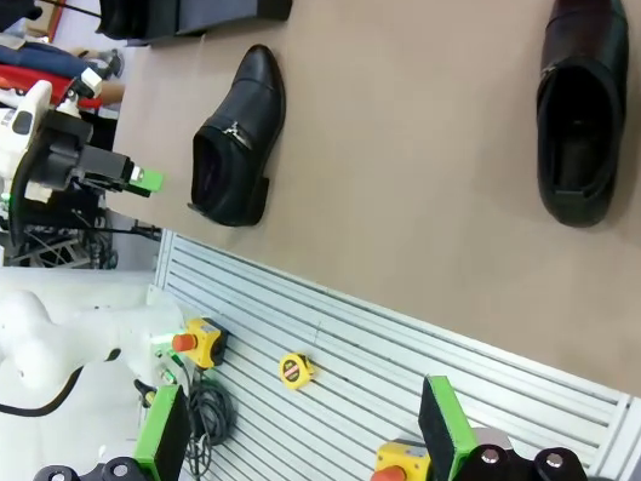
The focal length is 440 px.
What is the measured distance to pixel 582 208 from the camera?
11.92 inches

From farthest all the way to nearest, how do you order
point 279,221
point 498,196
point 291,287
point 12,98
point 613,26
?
point 12,98 → point 291,287 → point 279,221 → point 498,196 → point 613,26

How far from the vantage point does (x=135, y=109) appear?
906 millimetres

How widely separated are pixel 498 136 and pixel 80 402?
1981 millimetres

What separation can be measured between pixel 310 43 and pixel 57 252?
3.364 metres

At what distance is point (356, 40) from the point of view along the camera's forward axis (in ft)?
1.775

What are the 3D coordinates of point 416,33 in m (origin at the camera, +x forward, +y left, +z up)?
(0.487, -0.118, 0.251)

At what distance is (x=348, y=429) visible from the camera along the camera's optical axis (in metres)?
0.675

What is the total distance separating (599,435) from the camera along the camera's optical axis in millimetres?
436

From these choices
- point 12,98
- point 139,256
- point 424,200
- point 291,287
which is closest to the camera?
point 424,200

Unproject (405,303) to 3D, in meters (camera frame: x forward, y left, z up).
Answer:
(0.480, -0.095, -0.069)

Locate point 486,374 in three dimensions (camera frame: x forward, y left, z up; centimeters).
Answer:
(54.4, -22.5, -17.7)

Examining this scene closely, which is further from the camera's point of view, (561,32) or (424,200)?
(424,200)

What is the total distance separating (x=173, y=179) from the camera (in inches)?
30.59

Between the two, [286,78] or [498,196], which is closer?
[498,196]

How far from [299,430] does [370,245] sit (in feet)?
1.361

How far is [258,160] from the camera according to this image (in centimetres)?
59.2

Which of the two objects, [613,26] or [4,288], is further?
[4,288]

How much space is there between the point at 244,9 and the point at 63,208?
8.805 ft

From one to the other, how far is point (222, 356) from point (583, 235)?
2.365 ft

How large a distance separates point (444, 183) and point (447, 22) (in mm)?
195

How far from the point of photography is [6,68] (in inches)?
51.99

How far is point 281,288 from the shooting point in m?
0.785
